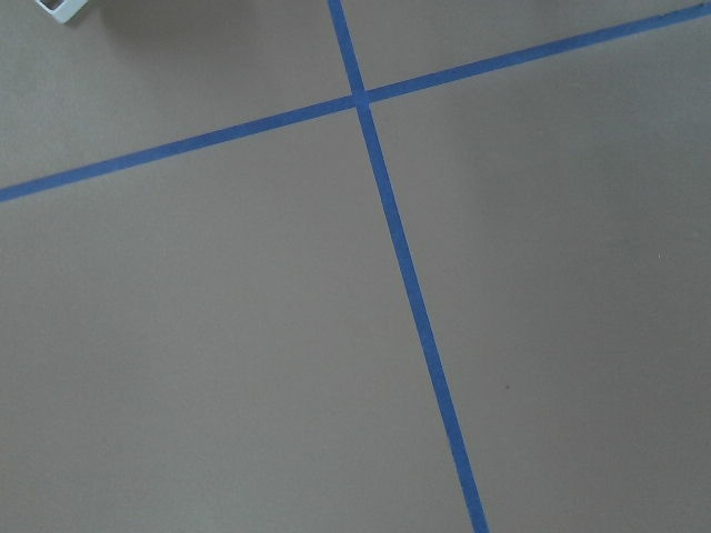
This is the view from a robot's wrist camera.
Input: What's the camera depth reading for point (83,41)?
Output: Approximately 39.7 centimetres.
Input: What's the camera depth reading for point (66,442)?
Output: Approximately 37.2 centimetres.
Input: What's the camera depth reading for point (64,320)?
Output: Approximately 38.0 centimetres.
